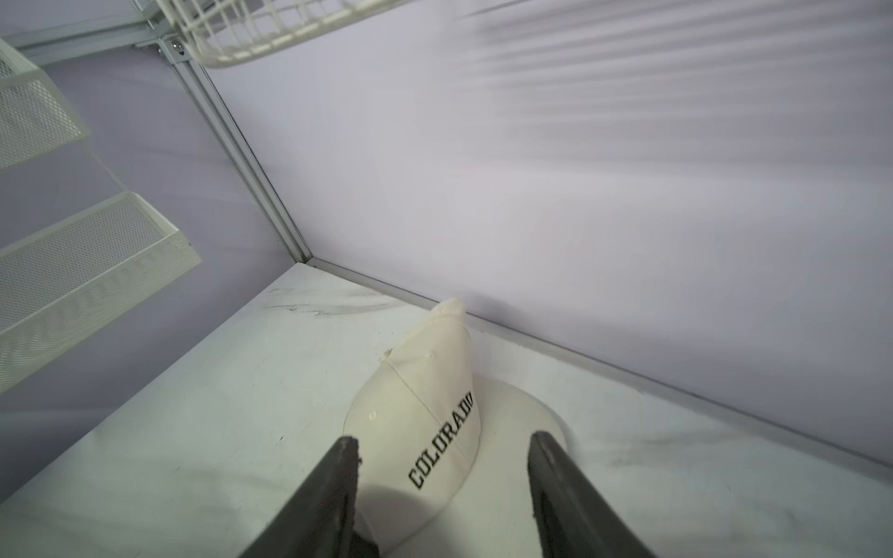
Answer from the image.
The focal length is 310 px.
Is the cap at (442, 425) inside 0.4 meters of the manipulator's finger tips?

Yes

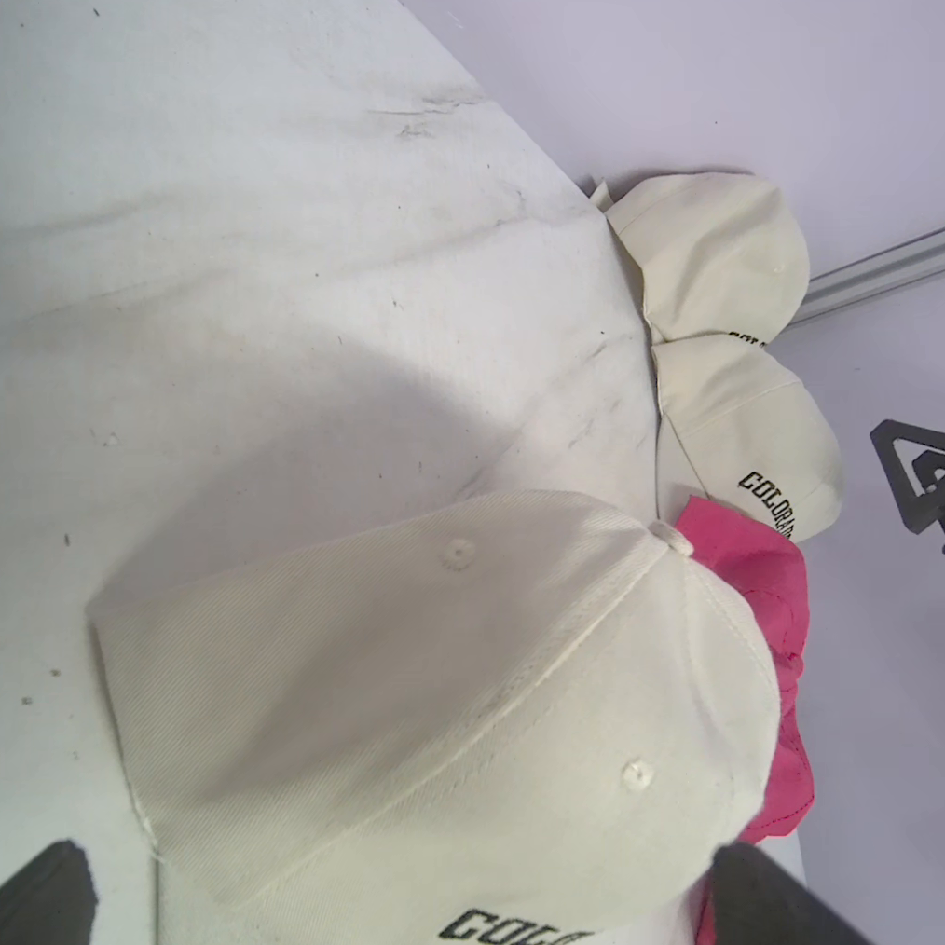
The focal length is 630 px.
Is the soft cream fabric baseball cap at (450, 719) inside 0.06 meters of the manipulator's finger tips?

Yes

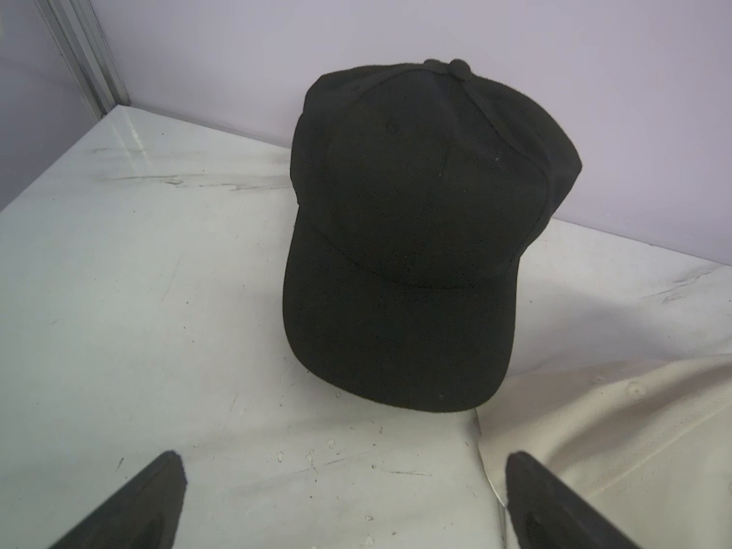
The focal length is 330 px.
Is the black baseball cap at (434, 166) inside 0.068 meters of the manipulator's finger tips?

No

